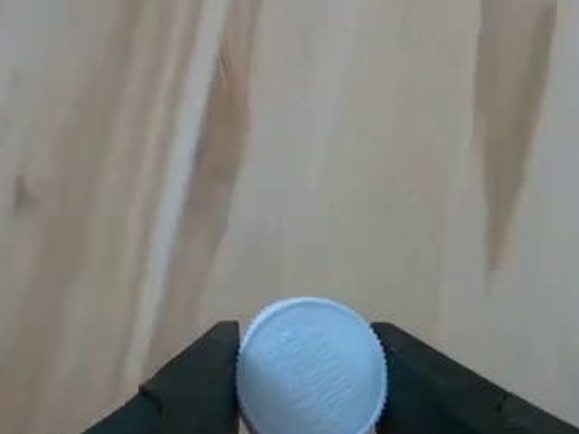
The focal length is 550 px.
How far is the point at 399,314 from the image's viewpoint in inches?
6.98

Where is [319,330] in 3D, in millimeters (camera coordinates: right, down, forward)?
(5, 19, 93)

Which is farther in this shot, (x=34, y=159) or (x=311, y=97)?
(x=311, y=97)

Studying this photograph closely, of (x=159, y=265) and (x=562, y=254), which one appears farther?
(x=562, y=254)

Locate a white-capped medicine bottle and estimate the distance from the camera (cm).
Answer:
[308,379], 9.1 cm

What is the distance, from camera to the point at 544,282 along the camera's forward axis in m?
0.188

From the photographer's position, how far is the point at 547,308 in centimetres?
18.5

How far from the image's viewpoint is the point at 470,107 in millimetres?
204

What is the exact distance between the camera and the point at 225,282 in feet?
0.564

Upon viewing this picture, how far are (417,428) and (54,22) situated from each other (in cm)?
17.9

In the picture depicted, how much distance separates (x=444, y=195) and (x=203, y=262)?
0.282 ft

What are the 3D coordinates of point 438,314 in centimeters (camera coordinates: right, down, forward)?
(4.8, 3.2, 17.9)

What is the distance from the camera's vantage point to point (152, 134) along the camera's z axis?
183 mm

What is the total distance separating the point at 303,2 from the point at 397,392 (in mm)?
162

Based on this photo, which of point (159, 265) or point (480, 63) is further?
point (480, 63)

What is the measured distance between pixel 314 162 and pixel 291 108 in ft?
0.070

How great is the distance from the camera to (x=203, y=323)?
167 mm

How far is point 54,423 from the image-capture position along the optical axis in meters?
0.152
